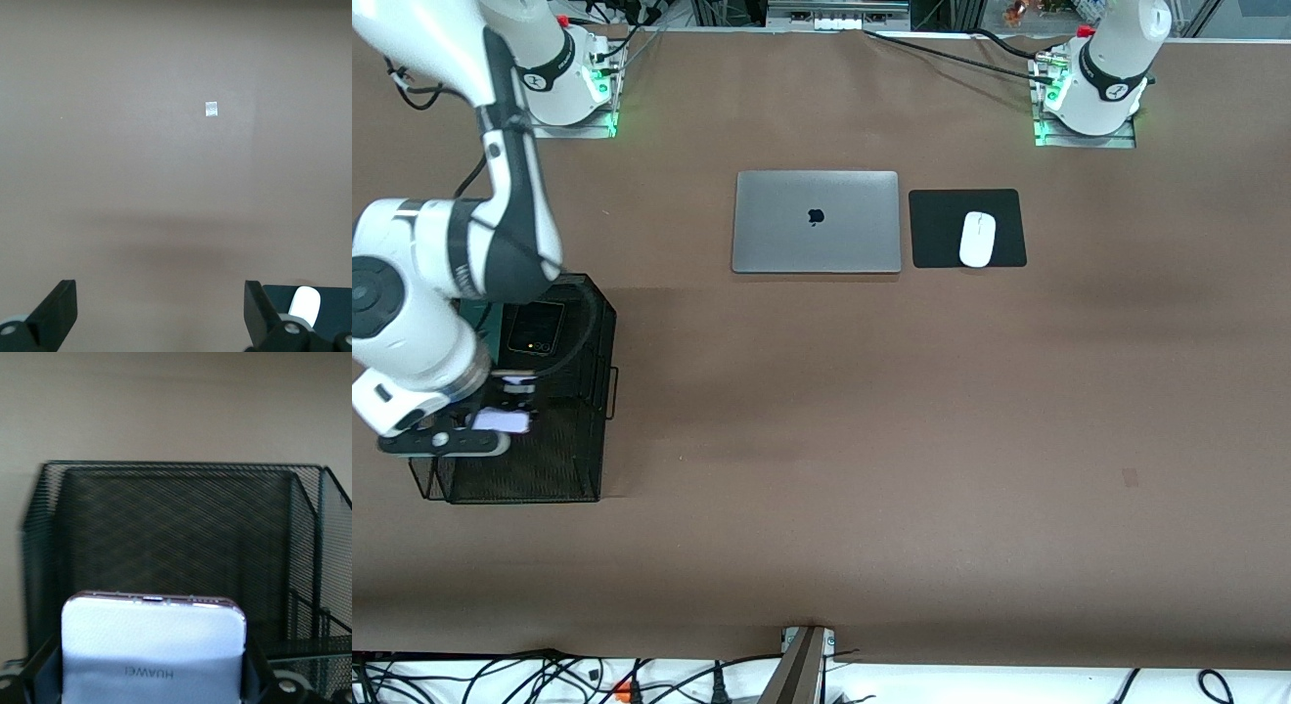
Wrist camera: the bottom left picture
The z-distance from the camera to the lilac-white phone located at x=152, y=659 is 129 millimeters.
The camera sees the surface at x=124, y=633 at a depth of 129 millimeters.
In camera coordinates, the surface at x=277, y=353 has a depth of 348 millimeters.
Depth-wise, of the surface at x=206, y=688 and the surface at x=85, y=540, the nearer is the surface at x=206, y=688.
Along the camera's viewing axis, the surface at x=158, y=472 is 341 millimeters out.
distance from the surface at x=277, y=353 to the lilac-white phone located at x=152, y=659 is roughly 346 millimeters
